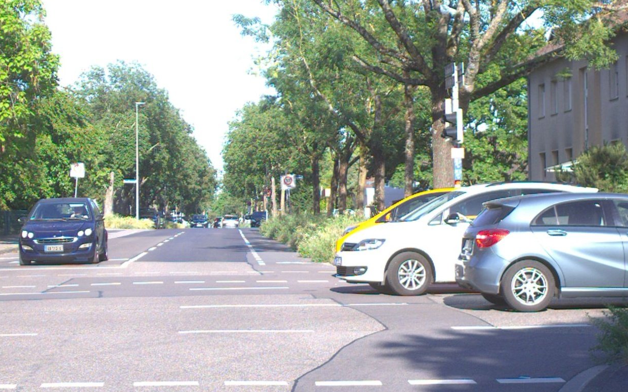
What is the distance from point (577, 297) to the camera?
21074 mm

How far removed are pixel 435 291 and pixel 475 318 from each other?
13.8 feet

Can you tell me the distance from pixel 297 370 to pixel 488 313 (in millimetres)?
6967

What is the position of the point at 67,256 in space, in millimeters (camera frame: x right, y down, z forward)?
(-5226, 1284, 37023)

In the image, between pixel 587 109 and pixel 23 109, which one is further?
pixel 587 109

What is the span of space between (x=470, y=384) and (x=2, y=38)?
149 feet

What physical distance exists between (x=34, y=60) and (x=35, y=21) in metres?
1.20

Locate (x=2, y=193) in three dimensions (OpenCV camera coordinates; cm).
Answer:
(-1384, -11, 7746)

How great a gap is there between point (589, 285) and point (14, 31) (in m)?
35.1

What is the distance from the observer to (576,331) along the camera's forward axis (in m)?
18.6

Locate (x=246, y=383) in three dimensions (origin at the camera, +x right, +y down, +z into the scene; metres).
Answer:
(-0.52, 1.43, 13.46)

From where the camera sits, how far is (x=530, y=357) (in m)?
15.5

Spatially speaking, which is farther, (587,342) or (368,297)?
(368,297)

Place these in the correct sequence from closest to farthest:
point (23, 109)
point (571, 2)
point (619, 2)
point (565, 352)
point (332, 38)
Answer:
point (565, 352), point (571, 2), point (619, 2), point (23, 109), point (332, 38)

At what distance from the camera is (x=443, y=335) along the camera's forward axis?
18.2 m

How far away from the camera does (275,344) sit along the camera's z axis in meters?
16.8

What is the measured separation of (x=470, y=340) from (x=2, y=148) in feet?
159

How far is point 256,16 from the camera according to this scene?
187ft

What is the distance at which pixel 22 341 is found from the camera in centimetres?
1762

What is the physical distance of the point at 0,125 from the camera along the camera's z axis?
176 feet

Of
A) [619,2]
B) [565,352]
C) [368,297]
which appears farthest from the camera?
[619,2]

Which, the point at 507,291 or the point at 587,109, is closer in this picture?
the point at 507,291

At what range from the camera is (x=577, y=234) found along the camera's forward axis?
21.0 metres
